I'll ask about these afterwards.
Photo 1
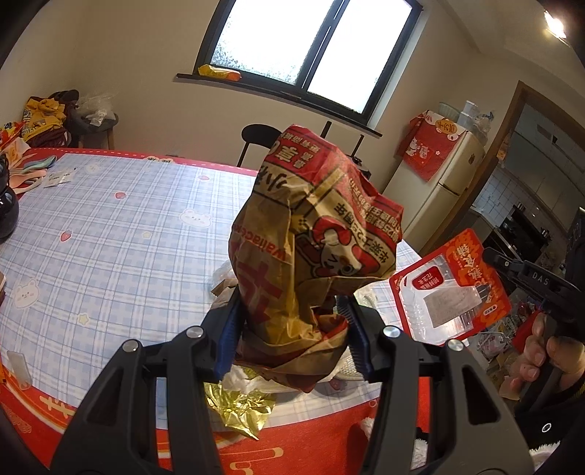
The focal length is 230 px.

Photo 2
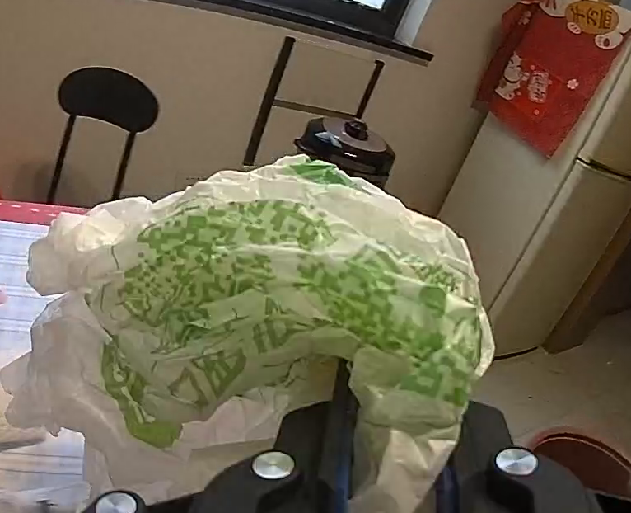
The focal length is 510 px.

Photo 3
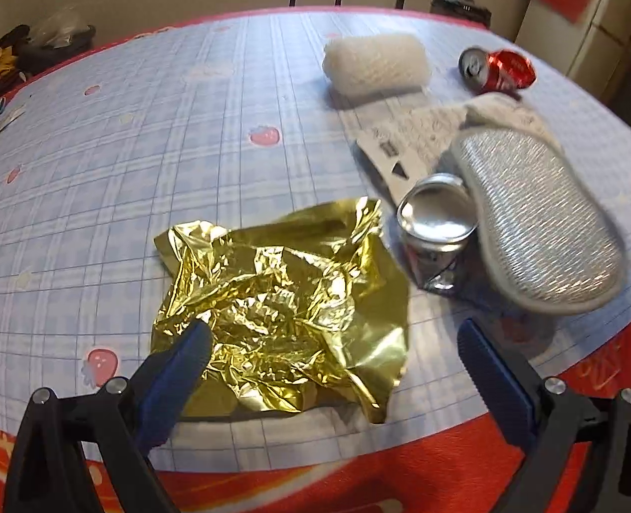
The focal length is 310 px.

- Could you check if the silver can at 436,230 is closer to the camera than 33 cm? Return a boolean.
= True
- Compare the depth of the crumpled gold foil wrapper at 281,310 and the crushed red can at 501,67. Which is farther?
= crushed red can
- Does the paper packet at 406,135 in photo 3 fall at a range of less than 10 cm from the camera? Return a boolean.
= False
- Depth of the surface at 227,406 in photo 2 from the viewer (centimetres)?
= 11.6
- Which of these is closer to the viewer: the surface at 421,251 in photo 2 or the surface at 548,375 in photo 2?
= surface at 421,251 in photo 2
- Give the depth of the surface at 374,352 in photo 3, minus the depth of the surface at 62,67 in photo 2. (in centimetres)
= -102.1
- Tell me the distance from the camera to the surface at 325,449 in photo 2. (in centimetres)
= 8.2
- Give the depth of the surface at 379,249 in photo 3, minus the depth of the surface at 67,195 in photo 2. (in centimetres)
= -122.1
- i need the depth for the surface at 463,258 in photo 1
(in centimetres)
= 24.1
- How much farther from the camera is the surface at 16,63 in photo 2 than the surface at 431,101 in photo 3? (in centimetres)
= 80.9
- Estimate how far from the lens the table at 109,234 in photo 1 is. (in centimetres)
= 29.9
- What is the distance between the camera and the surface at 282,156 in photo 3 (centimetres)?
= 22.4
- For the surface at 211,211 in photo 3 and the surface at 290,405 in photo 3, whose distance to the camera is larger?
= surface at 211,211 in photo 3
